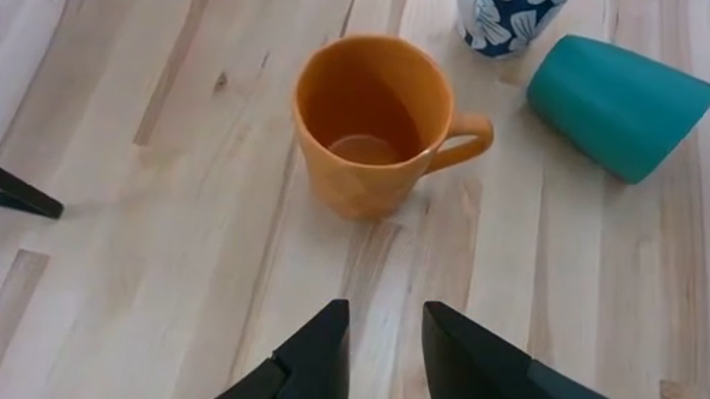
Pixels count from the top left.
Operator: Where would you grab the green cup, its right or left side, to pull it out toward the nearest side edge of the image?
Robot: Right.
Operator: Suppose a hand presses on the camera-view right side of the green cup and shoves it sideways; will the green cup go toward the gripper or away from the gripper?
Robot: Toward the gripper.
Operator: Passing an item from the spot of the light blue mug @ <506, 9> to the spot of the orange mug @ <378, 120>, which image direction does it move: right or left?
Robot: Left.
